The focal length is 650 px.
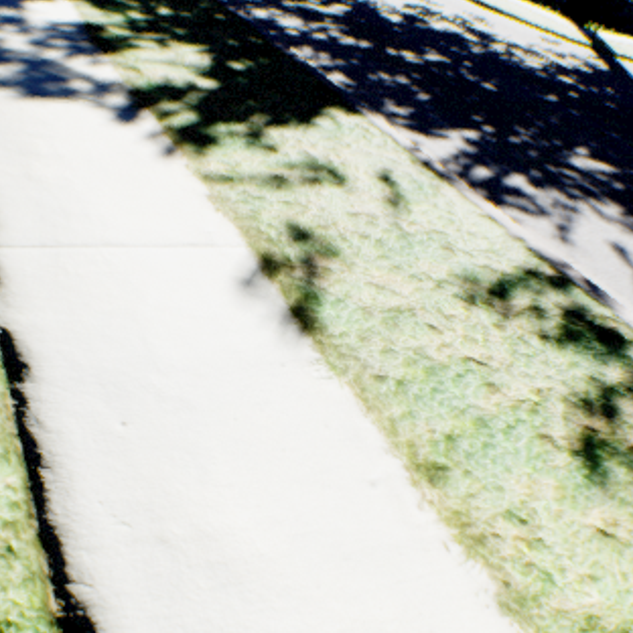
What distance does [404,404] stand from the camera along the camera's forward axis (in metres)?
2.46

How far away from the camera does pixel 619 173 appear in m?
6.81

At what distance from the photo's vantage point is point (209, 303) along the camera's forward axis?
267cm

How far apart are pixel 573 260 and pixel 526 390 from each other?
205cm

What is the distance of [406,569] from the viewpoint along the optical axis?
71.8 inches

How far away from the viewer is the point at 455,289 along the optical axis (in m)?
3.41

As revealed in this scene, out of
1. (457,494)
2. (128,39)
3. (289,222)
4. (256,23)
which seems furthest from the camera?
(256,23)

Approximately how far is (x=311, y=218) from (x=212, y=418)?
1.78 metres

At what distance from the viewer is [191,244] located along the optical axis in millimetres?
3032

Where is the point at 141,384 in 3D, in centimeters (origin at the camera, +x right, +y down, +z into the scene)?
(-60, 24, 214)

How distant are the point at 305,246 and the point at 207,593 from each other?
205 cm

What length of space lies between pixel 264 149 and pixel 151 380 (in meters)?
2.50

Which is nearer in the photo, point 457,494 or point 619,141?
point 457,494

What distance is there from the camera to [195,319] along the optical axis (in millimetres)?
2546

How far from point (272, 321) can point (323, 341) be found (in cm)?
23

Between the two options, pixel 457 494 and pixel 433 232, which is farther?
pixel 433 232

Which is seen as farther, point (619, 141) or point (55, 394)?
point (619, 141)

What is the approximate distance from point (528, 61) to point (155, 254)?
10.0 metres

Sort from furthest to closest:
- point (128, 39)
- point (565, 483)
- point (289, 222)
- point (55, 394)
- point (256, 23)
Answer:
point (256, 23), point (128, 39), point (289, 222), point (565, 483), point (55, 394)

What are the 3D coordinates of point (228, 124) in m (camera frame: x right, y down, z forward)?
(-0.61, -1.27, 4.50)

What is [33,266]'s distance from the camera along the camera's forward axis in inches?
99.5

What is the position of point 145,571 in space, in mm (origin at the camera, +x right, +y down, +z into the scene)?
(-440, 653, 1571)

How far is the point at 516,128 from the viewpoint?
23.6 feet
